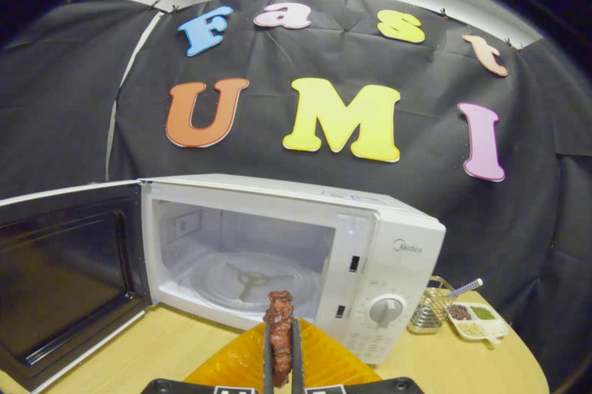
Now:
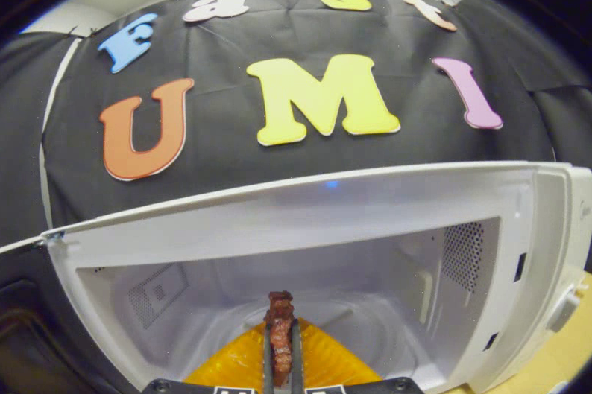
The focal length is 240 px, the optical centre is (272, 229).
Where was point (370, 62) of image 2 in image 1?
[397, 96]
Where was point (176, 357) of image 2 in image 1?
[171, 262]
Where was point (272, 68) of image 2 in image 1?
[312, 86]
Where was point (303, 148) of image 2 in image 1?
[314, 157]
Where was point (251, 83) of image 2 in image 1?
[292, 95]
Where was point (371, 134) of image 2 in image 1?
[371, 159]
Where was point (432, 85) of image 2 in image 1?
[447, 128]
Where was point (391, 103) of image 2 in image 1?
[399, 137]
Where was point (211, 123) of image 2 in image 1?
[253, 120]
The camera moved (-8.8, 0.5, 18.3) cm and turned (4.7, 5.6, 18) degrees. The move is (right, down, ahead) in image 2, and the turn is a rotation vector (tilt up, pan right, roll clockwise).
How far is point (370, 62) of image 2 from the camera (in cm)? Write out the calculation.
In image 1: (397, 96)
Lens distortion: too large to triangulate
Estimated depth ≈ 45.8 cm
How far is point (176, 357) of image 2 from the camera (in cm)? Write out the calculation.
In image 1: (171, 262)
Lens distortion: too large to triangulate
Estimated depth ≈ 22.2 cm
